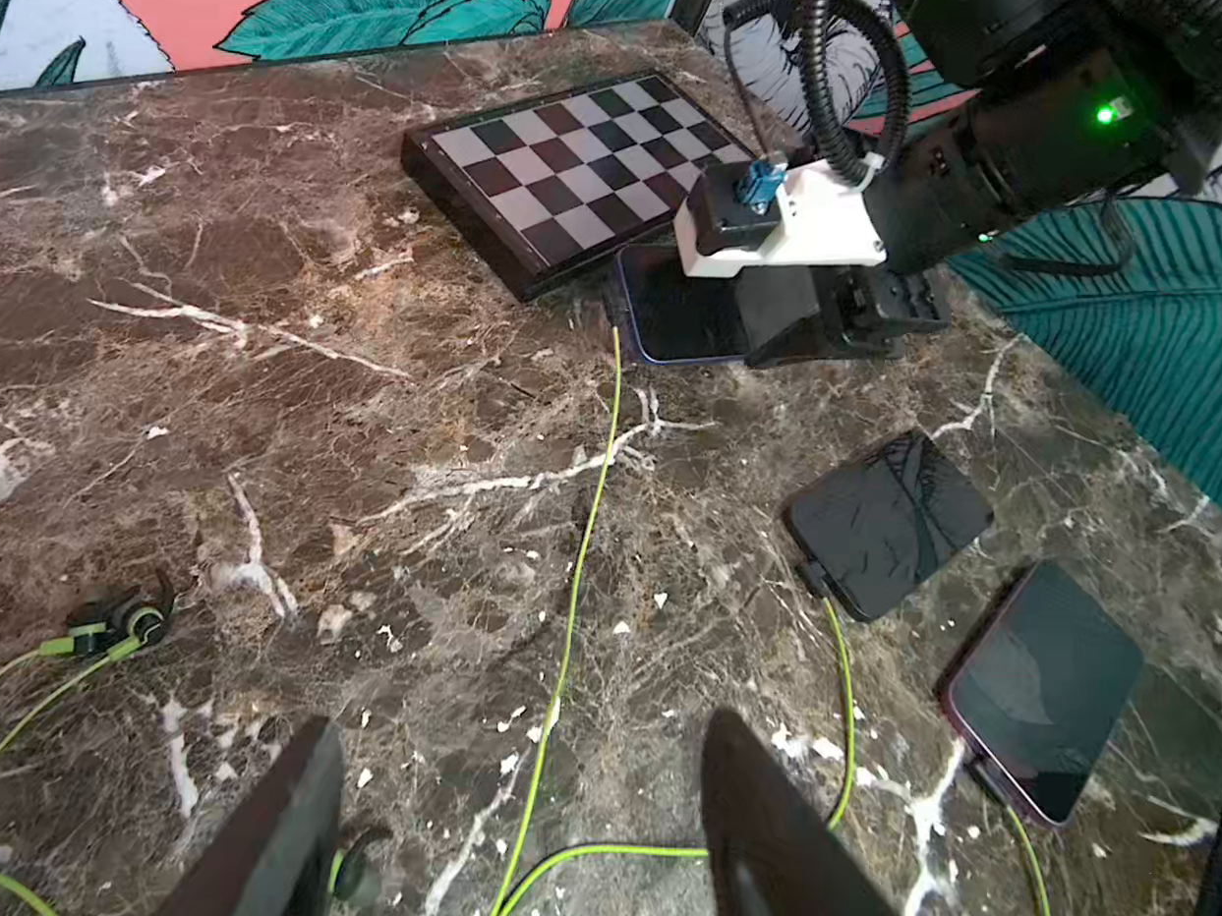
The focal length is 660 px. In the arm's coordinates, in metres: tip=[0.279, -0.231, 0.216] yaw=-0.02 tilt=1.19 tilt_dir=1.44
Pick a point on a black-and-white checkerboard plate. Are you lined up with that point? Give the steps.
Black-and-white checkerboard plate: at (564, 174)
Spot straight below the gripper: (376, 883)
Error right in the picture ≈ 0.076 m
Error up in the picture ≈ 0.389 m
Picture right, in the arm's axes = (cos(yaw), sin(yaw)) = (cos(-0.02), sin(-0.02)) = (1.000, -0.020)
Picture up, in the arm's axes = (-sin(yaw), cos(yaw)) = (0.020, 1.000)
Move = error right * picture right + error up * picture up = 0.076 * (1.000, -0.020) + 0.389 * (0.020, 1.000) = (0.084, 0.387) m
Target = tip + move = (0.279, -0.231) + (0.084, 0.387) = (0.363, 0.156) m
Distance to move = sqrt(0.084^2 + 0.387^2) = 0.396 m
Lined up (within 0.02 m)? 0.396 >= 0.02, so no
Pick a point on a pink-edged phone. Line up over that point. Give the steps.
Pink-edged phone: at (1042, 681)
Spot straight below the gripper: (376, 883)
Error right in the picture ≈ 0.353 m
Error up in the picture ≈ 0.093 m
Picture right, in the arm's axes = (cos(yaw), sin(yaw)) = (cos(-0.02), sin(-0.02)) = (1.000, -0.020)
Picture up, in the arm's axes = (-sin(yaw), cos(yaw)) = (0.020, 1.000)
Move = error right * picture right + error up * picture up = 0.353 * (1.000, -0.020) + 0.093 * (0.020, 1.000) = (0.355, 0.086) m
Target = tip + move = (0.279, -0.231) + (0.355, 0.086) = (0.634, -0.145) m
Distance to move = sqrt(0.355^2 + 0.086^2) = 0.365 m
Lined up before the move (within 0.02 m)? 0.365 >= 0.02, so no
